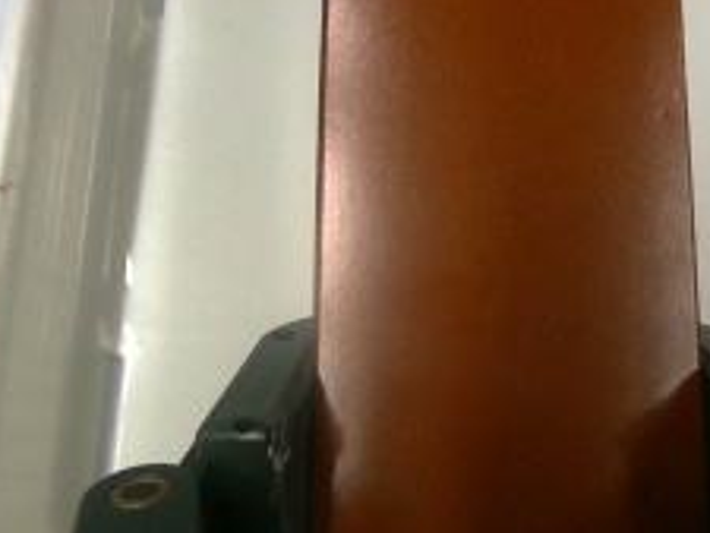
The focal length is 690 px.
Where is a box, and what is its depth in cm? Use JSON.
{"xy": [503, 279], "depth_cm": 7.8}
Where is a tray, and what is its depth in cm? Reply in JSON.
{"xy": [77, 279], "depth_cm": 14.8}
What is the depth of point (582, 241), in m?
0.078
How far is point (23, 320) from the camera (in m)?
0.130
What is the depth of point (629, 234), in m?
0.079
